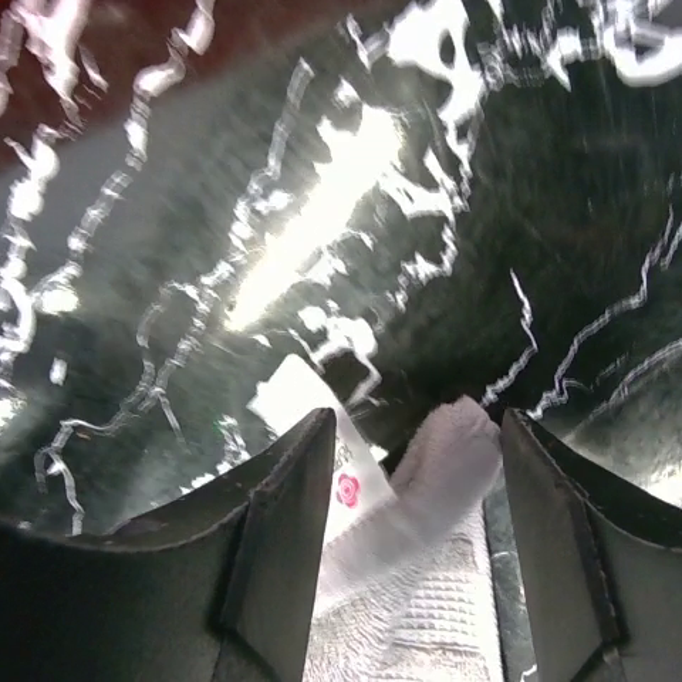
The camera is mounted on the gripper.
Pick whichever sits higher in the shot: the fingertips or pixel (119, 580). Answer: the fingertips
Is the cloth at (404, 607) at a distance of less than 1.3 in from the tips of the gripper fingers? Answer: no
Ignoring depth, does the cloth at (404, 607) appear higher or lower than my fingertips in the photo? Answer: lower
